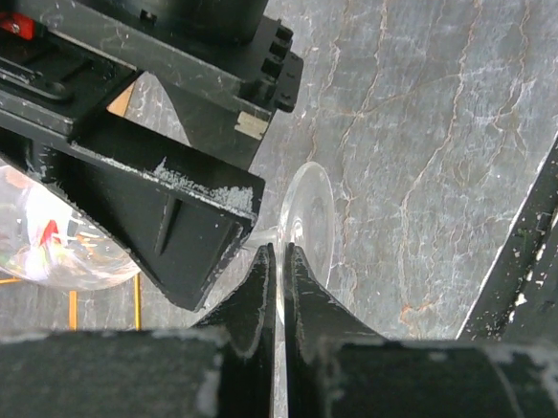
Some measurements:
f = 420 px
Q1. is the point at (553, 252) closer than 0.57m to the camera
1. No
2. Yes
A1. 2

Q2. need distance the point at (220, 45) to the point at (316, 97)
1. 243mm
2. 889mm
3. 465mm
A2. 1

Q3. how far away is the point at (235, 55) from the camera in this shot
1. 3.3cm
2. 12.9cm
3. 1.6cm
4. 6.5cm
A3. 2

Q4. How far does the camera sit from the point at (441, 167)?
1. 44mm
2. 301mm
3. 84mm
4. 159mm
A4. 2

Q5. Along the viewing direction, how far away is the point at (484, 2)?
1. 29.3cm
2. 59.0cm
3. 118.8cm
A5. 1

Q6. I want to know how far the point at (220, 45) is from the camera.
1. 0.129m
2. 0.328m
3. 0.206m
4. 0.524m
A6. 1

